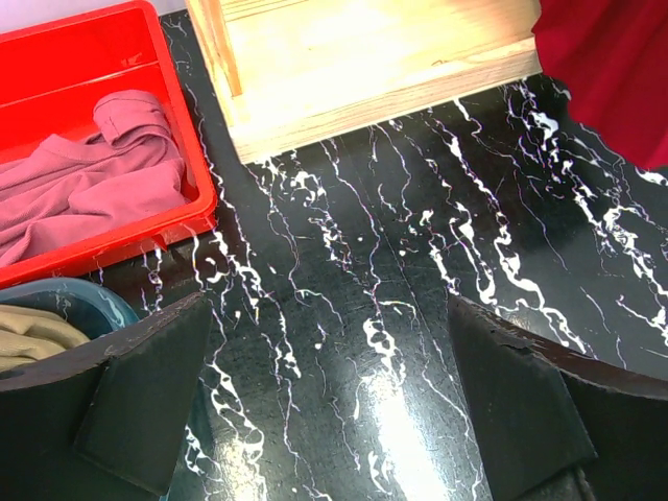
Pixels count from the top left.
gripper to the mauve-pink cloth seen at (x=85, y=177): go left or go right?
left
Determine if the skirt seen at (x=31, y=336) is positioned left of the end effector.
yes
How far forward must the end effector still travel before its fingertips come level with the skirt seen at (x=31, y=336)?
roughly 7.8 centimetres
